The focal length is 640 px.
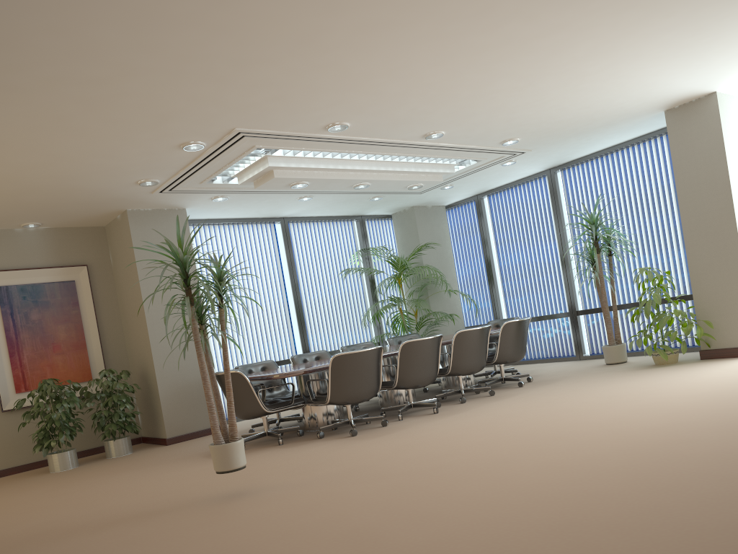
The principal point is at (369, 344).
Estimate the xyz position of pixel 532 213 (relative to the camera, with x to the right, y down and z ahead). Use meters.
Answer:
(2.70, -2.16, 10.48)

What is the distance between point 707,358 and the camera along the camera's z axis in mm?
7681

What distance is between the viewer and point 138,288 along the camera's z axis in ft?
26.6

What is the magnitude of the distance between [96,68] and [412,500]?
347 centimetres

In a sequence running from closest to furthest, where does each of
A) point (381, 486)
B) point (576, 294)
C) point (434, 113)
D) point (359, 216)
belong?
point (381, 486) < point (434, 113) < point (576, 294) < point (359, 216)

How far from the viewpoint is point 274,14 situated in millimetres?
3906

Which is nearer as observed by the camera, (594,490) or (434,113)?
(594,490)

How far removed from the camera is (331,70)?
16.0ft

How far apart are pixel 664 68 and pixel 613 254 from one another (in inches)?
145

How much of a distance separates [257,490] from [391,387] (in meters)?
2.59

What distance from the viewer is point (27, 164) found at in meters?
5.82

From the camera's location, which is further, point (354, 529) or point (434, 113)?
point (434, 113)

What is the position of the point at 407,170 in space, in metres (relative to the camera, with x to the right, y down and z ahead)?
(0.49, -2.21, 8.09)

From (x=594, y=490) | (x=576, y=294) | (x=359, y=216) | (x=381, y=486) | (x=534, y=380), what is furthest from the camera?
(x=359, y=216)

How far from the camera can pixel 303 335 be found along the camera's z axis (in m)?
10.3

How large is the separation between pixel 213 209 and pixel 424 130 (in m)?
3.47

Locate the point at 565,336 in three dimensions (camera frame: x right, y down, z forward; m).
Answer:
(3.20, -0.13, 10.34)

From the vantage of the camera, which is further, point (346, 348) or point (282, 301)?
point (282, 301)

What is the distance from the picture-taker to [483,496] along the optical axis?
11.8 ft

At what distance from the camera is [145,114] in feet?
16.8

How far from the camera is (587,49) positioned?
5308 millimetres

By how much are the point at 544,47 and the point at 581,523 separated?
3908mm

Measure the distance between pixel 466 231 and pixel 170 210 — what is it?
5.48 metres
